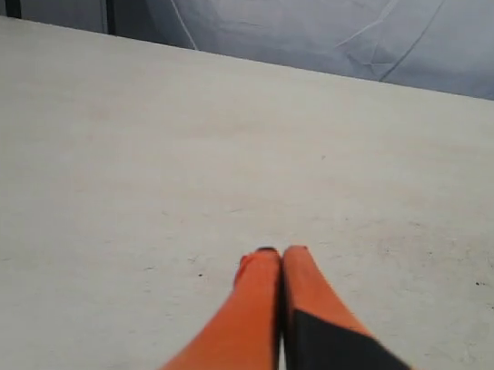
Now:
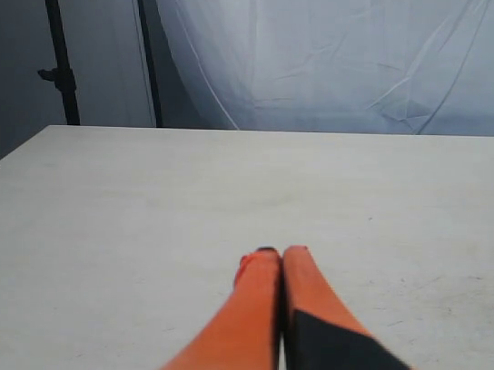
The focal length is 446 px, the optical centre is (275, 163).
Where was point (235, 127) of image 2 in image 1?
[194, 46]
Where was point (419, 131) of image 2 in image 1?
[381, 78]
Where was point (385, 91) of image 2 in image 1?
[355, 31]
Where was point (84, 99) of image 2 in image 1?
out of view
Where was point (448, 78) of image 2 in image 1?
[419, 27]
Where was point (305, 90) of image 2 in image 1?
[274, 17]
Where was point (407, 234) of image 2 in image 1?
[357, 176]
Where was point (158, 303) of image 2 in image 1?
[96, 216]
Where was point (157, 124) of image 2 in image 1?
[108, 32]
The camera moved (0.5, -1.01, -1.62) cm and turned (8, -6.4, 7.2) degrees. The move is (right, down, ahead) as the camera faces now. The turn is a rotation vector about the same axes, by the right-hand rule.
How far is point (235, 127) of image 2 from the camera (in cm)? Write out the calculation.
In image 1: (194, 46)
Lens distortion: small
Without the rotation = (194, 46) rotated by (-8, 6.4, -7.2) degrees = (236, 119)
Shift in y = 119 - 127 = -8 px, too small to triangulate
Depth by eye ≈ 77.4 cm
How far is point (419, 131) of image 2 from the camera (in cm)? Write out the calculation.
In image 1: (381, 78)
Lens distortion: small
Without the rotation = (381, 78) rotated by (-8, 6.4, -7.2) degrees = (425, 124)
Shift in y = 124 - 131 = -7 px, too small to triangulate
Depth by eye ≈ 74.5 cm
